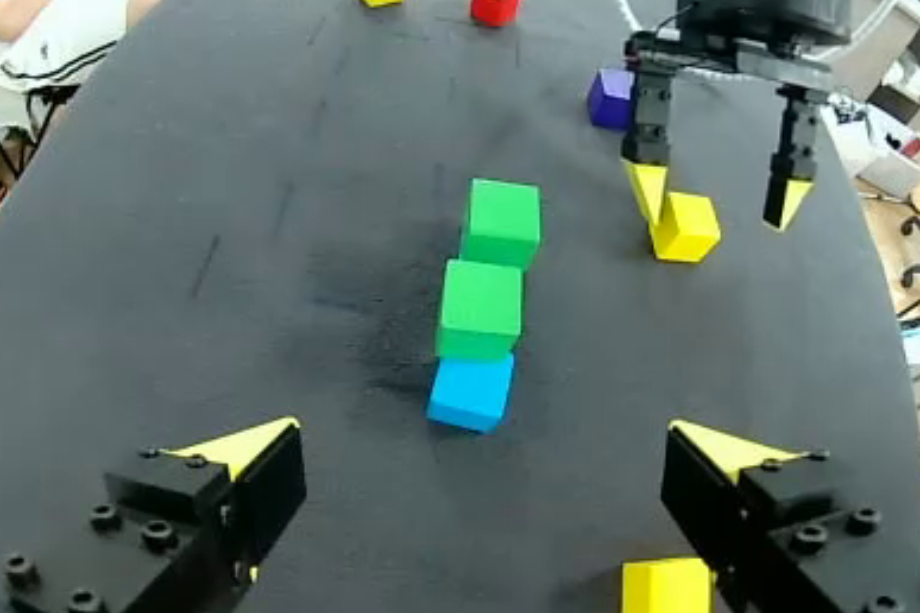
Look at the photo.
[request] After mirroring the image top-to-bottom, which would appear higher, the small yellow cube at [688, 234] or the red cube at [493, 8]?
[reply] the small yellow cube
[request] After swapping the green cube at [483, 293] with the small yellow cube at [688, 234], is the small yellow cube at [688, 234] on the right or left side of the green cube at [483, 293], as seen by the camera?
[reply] left
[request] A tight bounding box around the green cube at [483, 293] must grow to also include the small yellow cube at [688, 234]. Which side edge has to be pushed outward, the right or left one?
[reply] right
